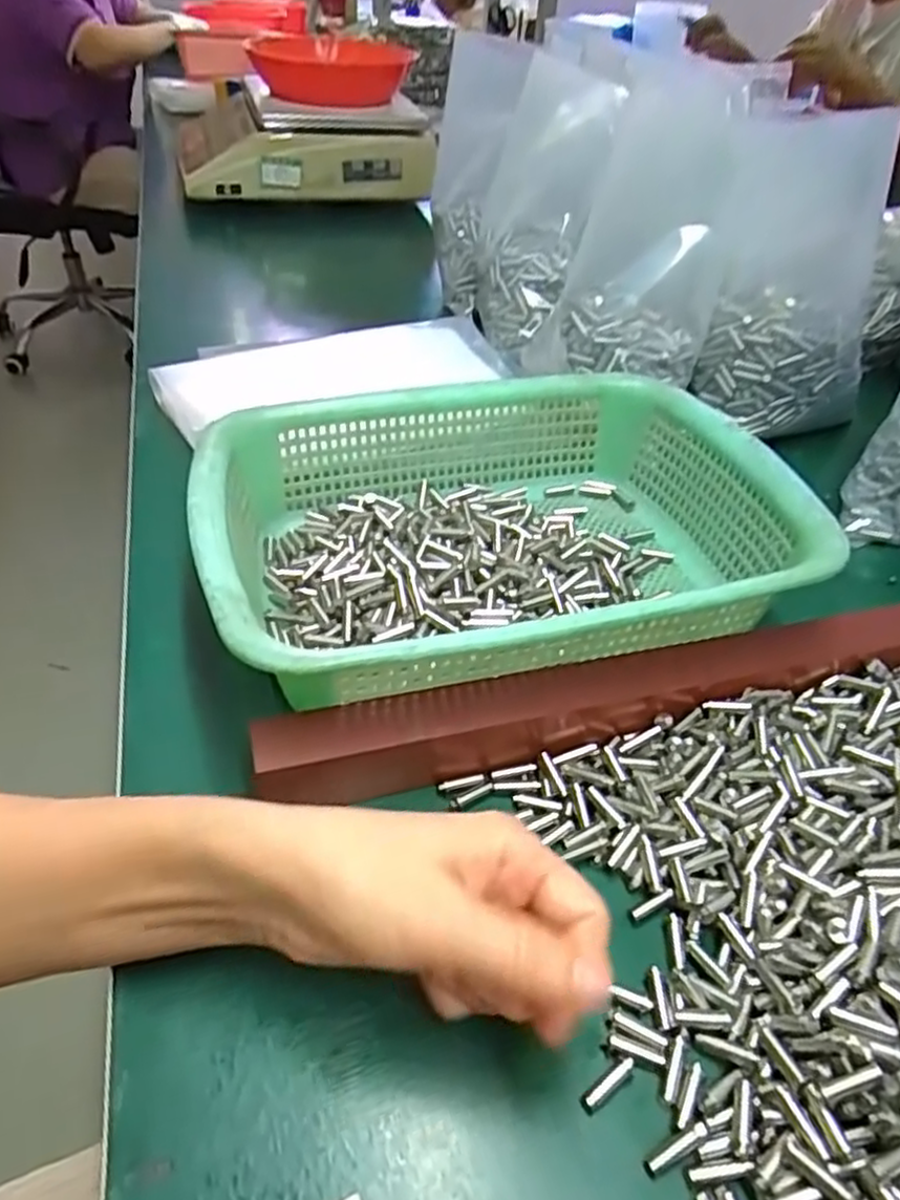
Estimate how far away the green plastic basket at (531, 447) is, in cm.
39.7
